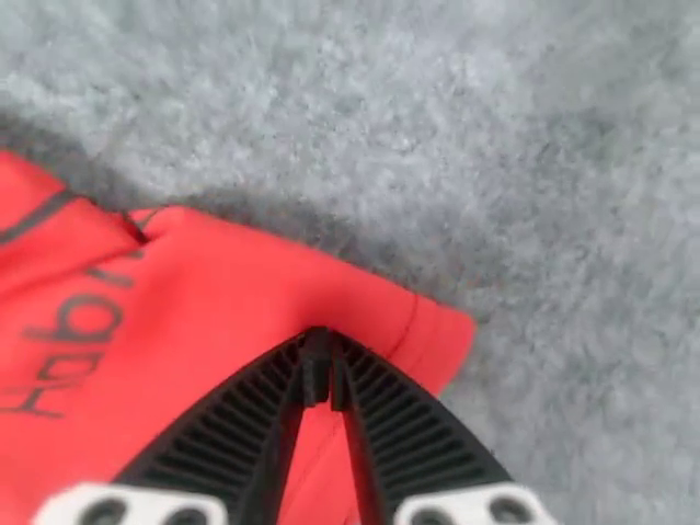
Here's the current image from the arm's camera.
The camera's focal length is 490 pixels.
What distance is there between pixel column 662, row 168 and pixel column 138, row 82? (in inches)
5.5
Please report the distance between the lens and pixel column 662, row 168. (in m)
0.137
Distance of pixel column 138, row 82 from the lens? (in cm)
12.1
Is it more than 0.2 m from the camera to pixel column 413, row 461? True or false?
false
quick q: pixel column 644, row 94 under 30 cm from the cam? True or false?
true
